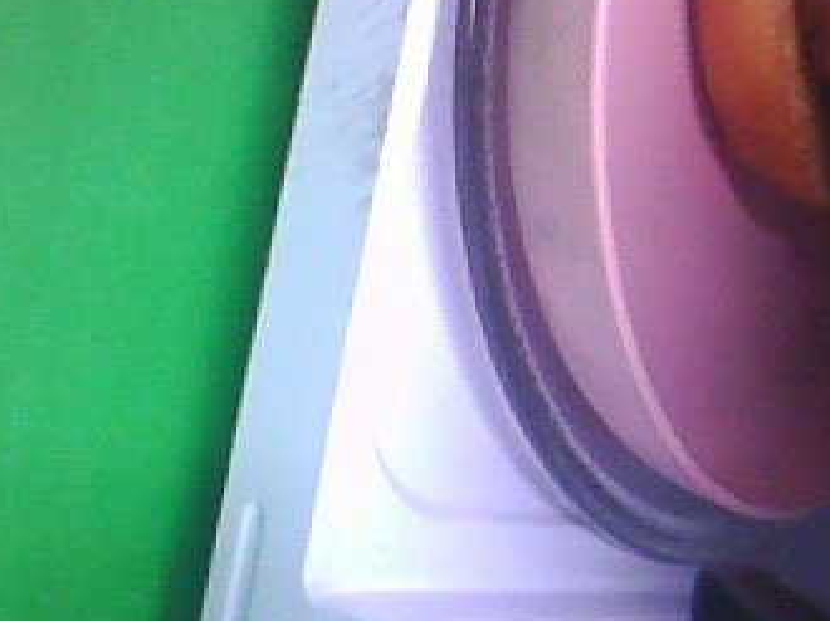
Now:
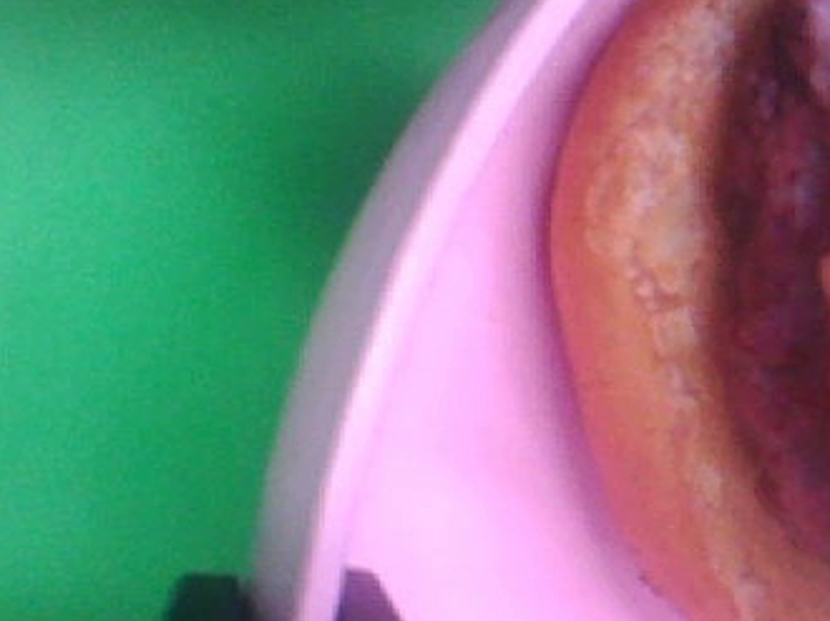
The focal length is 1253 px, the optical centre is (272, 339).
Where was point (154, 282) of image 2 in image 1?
out of view
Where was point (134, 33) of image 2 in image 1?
out of view
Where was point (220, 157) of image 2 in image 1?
out of view
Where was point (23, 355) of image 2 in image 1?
out of view
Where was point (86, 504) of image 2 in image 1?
out of view
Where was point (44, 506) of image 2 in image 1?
out of view
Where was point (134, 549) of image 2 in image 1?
out of view
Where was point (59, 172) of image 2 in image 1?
out of view
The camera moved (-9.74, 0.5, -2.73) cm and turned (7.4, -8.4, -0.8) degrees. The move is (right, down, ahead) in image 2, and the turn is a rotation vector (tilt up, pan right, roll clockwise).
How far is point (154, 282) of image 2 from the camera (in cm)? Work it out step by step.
Match in image 1: out of view, so can't triangulate
Depth ~ 21.1 cm
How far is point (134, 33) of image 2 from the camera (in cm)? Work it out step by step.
Match in image 1: out of view, so can't triangulate
Depth ~ 20.6 cm
